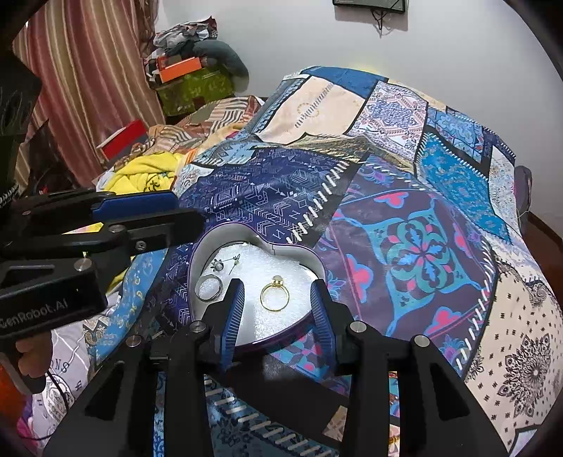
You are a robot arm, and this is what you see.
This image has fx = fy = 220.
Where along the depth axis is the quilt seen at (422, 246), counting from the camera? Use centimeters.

roughly 16.5 cm

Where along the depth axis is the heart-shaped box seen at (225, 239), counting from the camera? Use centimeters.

roughly 17.5 cm

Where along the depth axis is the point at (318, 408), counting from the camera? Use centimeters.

roughly 11.3 cm

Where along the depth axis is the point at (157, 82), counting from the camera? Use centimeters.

roughly 112.3 cm

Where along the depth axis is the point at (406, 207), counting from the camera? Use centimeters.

roughly 18.8 cm

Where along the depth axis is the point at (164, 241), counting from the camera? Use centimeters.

roughly 9.3 cm

